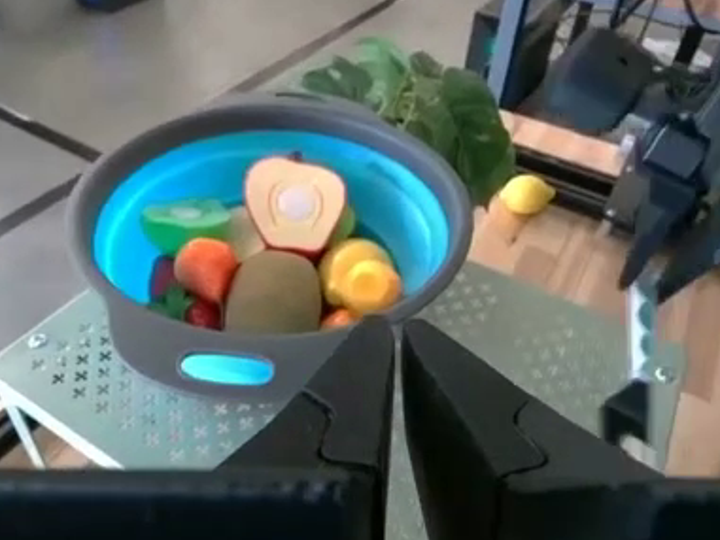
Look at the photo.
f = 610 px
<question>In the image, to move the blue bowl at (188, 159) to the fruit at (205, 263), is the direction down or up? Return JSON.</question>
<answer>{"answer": "down"}</answer>
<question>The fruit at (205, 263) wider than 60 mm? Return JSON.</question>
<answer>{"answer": false}</answer>
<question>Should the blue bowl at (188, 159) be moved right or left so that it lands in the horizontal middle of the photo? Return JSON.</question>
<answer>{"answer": "right"}</answer>
